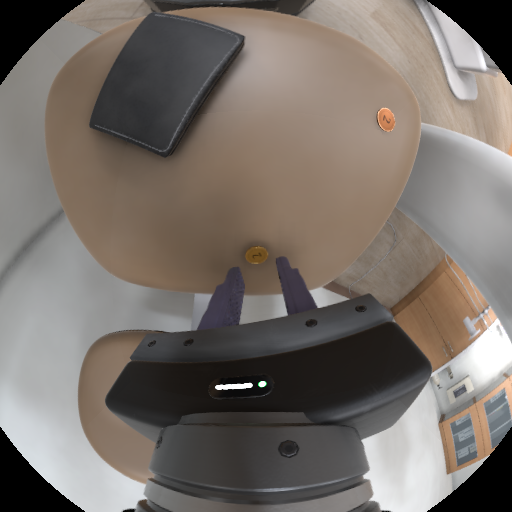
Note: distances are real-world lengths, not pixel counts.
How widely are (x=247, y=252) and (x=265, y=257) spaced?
21 millimetres

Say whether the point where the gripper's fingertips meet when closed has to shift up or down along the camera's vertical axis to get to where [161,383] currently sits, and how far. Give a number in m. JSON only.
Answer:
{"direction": "down", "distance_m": 0.026}

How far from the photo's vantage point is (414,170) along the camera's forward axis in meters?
0.370

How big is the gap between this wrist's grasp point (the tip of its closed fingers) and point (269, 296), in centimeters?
53.7

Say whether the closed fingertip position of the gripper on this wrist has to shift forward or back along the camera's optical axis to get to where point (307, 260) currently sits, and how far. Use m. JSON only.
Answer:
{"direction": "forward", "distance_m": 0.030}

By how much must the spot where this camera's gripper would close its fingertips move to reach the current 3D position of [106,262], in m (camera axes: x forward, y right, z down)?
(0.002, -0.199, -0.008)

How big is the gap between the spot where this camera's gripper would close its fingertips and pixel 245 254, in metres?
0.027

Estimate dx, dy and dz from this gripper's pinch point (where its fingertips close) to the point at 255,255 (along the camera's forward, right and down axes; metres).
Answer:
(0.014, -0.004, -0.018)

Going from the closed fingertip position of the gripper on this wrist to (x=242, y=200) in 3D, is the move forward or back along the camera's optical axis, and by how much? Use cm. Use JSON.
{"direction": "back", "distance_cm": 2.1}

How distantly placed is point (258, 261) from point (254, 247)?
2.1 centimetres

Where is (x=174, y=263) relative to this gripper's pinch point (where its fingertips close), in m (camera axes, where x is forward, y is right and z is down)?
(0.018, -0.100, -0.008)

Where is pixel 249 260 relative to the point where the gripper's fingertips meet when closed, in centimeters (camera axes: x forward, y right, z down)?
(1.9, -1.1, -1.2)

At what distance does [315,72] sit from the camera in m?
0.090

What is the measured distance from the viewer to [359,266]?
1.074m

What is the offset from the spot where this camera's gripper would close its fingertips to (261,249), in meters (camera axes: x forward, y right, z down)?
(0.009, 0.002, -0.024)

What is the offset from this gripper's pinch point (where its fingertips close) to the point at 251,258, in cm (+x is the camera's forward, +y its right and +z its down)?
(1.7, -0.9, -1.4)

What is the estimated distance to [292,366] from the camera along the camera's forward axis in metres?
0.047

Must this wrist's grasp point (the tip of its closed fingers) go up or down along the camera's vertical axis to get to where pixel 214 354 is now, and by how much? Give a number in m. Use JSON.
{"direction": "down", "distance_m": 0.019}

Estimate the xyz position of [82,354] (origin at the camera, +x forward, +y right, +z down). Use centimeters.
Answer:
(22.0, -35.5, 20.1)

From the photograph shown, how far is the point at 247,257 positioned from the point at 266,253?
21mm
